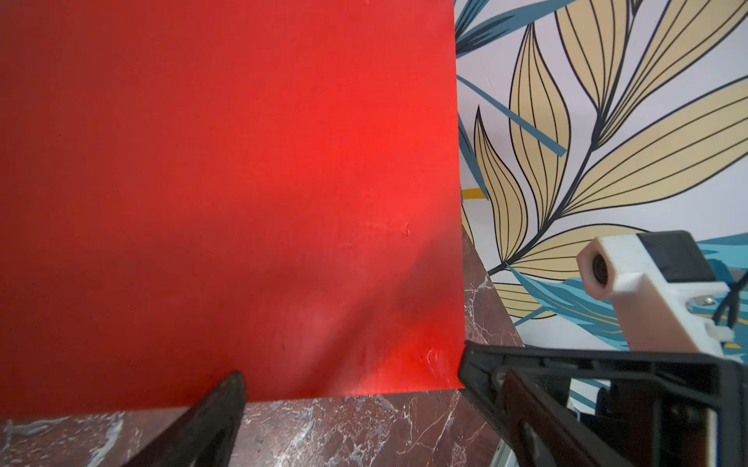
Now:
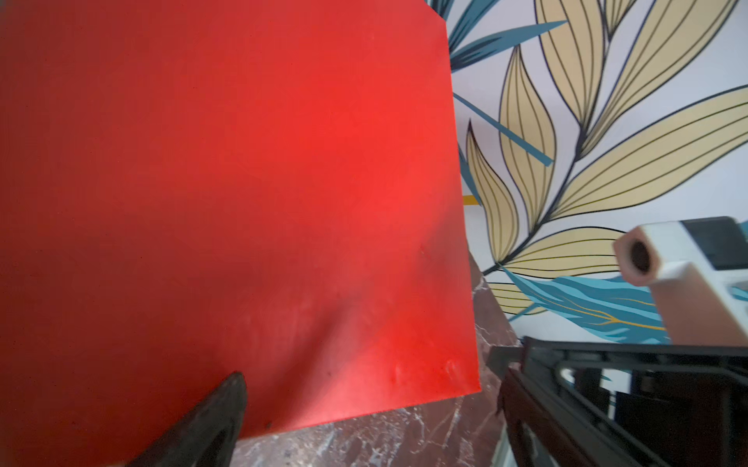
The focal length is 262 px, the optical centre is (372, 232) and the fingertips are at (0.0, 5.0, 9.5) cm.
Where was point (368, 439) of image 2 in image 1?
[349, 434]
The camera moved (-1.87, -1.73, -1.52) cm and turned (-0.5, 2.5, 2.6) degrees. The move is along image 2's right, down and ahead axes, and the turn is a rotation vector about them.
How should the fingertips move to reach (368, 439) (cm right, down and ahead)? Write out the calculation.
Match in image 1: (349, 434)
Lens distortion: small
Without the rotation = (349, 434) rotated by (0.5, -2.5, -2.6) degrees = (347, 432)
Parallax in x = 347 - 368 = -21 px
Pixels from centre = 347 - 372 = -25 px
Depth = (focal length * move right - pixels from centre * move ahead) / parallax = (262 * (-1.87) - (-25) * (-1.52)) / (-21) = (-489.94 - 38) / (-21) = -527.94 / (-21) = 25.1 cm
Right of the camera ≈ -0.4 cm
Down from the camera ≈ 18.7 cm
Offset = (right, down, depth) - fingertips = (-0.4, 18.7, 25.1) - (0.0, 5.0, 9.5) = (-0.4, 13.7, 15.6) cm
Between the fingers? no
